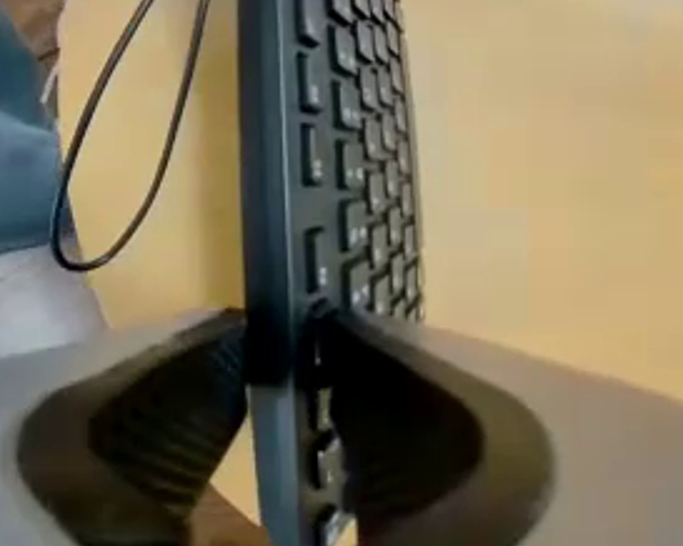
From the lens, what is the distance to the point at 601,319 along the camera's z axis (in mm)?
255

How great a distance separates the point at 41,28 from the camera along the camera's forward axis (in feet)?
2.182

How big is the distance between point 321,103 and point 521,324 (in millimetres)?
195

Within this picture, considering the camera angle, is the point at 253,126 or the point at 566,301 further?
the point at 566,301

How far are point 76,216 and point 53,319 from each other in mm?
1051

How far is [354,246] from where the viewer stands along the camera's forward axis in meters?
0.120

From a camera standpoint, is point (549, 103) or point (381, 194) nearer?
point (381, 194)

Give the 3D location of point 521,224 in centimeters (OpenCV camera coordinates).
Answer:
(10.9, -2.4, 22.4)

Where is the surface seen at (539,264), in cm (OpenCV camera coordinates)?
(12.1, 0.0, 23.2)

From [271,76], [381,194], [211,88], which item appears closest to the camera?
[271,76]

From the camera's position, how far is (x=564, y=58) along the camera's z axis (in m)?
0.217

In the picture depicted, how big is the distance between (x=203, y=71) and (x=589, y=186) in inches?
10.03

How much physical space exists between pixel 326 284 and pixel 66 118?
15.9cm

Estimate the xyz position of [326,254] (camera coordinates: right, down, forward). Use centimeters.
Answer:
(-0.4, -0.5, 11.1)

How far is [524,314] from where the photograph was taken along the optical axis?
23.5 cm

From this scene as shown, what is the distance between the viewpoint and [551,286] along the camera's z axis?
237mm

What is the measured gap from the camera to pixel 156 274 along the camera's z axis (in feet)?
0.585

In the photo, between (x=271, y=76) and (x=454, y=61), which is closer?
(x=271, y=76)

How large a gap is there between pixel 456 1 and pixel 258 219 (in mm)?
200

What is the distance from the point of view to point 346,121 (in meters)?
0.110

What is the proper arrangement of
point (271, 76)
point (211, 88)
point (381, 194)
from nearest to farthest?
point (271, 76), point (381, 194), point (211, 88)

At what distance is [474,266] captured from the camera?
8.63 inches

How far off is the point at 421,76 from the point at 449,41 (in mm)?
32
